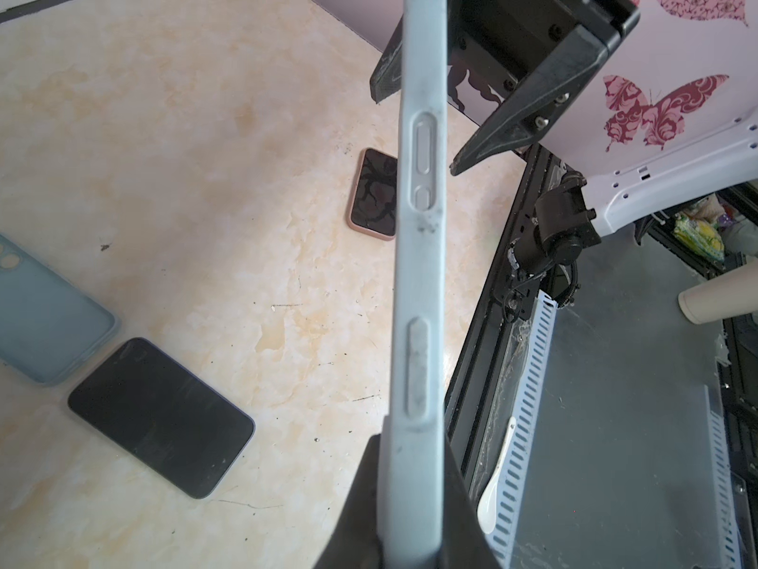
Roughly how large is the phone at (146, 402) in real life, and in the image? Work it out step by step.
Real span ≈ 14.7 cm
Edges: (98, 367), (231, 465)
Span in the image = sqrt((231 - 98)^2 + (465 - 367)^2) = 165 px
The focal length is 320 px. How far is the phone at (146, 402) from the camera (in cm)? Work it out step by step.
Depth = focal length * real span / span in the image = 320 * 14.7 / 165 = 28.5 cm
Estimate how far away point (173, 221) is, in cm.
37.1
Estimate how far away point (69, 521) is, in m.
0.25
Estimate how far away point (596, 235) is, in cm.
40.8
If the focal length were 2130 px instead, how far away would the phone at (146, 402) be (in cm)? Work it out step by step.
Depth = focal length * real span / span in the image = 2130 * 14.7 / 165 = 189.8 cm
